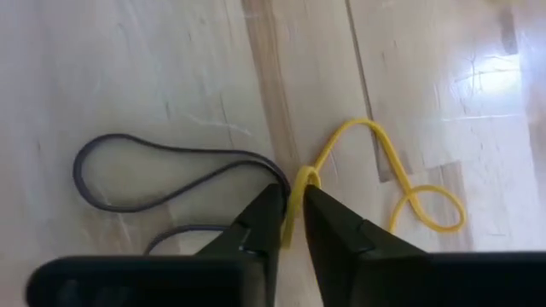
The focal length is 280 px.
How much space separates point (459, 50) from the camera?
0.422ft

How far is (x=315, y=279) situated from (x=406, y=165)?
2.52 inches

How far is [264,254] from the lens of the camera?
0.189 ft

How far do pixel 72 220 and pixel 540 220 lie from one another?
0.214 metres

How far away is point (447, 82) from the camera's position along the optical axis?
12.8 cm

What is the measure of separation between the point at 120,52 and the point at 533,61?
190 millimetres

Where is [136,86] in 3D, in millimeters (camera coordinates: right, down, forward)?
(-48, -24, 100)

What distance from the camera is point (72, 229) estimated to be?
9.7cm

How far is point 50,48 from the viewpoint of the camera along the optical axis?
9.4 centimetres

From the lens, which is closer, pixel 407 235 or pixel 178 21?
pixel 178 21

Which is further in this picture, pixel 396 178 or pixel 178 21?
pixel 396 178

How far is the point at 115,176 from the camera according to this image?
0.099 m

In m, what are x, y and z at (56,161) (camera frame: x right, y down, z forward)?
(-0.074, 0.003, 0.095)

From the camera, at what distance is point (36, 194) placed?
9.4 centimetres

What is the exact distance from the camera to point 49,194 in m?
0.095

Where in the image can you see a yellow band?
(394, 159)

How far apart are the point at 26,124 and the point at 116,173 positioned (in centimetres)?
3.3

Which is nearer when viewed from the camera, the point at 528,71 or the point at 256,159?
the point at 256,159
